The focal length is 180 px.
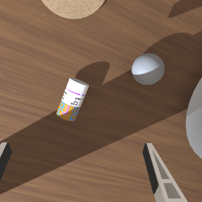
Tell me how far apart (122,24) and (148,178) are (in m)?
0.253

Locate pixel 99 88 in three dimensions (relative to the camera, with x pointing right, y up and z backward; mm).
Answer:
(-2, 17, -251)

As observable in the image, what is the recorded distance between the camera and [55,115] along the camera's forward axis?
0.814 feet

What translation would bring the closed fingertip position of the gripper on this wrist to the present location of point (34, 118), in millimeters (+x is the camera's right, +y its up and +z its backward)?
(-73, 10, -112)

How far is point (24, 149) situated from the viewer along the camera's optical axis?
0.830ft

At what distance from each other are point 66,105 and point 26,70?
0.221ft

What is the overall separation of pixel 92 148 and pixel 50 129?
7.1cm

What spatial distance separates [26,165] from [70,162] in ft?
0.208

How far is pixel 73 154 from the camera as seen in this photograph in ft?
0.897

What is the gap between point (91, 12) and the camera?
0.216 m

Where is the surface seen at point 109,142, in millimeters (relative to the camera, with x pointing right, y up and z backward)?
(13, -64, -281)

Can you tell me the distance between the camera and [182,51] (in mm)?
262

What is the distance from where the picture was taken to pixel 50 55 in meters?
0.224

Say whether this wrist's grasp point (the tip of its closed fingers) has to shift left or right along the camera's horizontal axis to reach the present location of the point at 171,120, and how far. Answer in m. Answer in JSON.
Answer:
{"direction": "right", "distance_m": 0.128}

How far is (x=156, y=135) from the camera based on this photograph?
0.970ft

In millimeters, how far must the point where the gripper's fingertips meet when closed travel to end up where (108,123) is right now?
142

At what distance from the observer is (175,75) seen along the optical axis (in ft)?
0.887

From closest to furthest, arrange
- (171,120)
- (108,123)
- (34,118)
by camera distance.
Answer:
1. (34,118)
2. (108,123)
3. (171,120)

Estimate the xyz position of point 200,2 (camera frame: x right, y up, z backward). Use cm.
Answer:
(13.0, 12.9, -24.6)

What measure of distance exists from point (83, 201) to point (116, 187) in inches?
2.36

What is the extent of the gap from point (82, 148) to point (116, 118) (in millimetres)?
69

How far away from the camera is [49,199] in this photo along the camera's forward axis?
0.288m

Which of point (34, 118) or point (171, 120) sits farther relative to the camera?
point (171, 120)

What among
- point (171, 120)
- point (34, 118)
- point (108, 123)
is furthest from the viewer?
point (171, 120)

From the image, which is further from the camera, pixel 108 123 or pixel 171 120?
pixel 171 120
